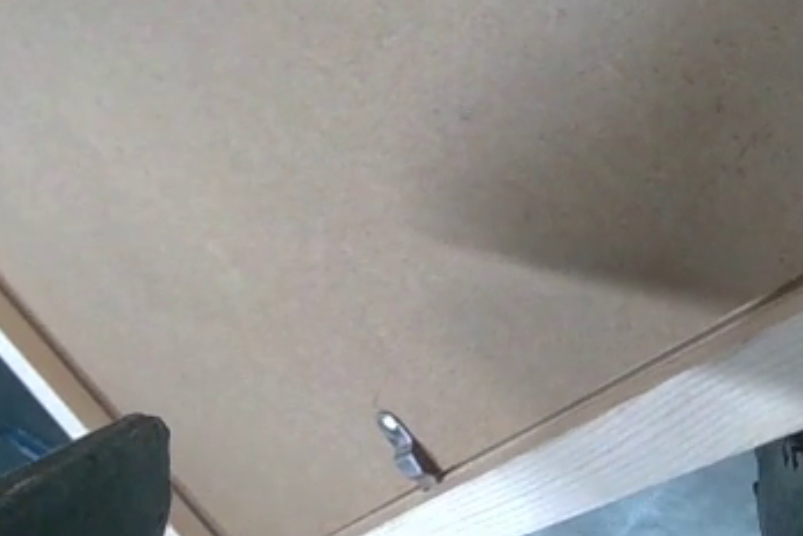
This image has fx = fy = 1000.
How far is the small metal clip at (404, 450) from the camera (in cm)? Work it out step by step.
Actual span ≈ 1.9 cm
Endpoints: (378, 416), (431, 485)
Span in the image = √((431 − 378)² + (485 − 416)²) = 87 px
Distance = focal length × actual span ÷ span in the image = 1000 × 1.9 ÷ 87 = 21.8 cm
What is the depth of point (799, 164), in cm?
13.2
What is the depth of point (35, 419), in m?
0.365
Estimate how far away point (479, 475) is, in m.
0.199
